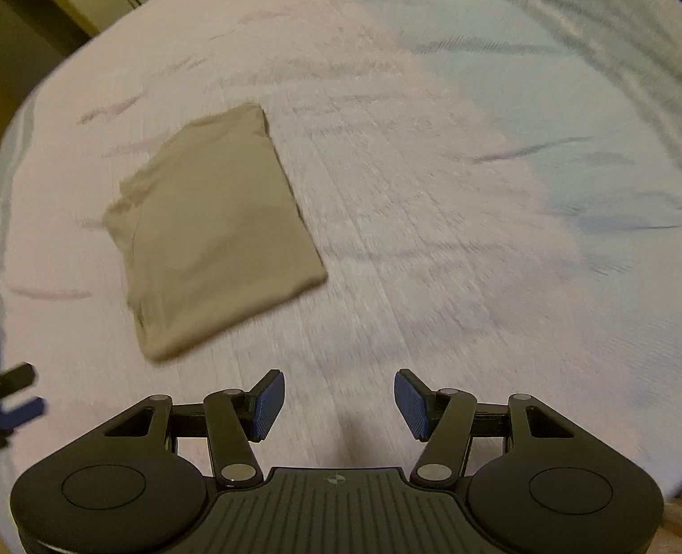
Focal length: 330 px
what depth is the spot at [491, 371] at
26.8 cm

How far back from the lens is the spot at [168, 52]?
54.3 cm

At what distance from the camera does the spot at [530, 221] appear?
29.3 cm

For this image, determine the depth of the spot at [465, 314].
28.8 cm

please estimate depth for the spot at [270, 523]
4.2 cm

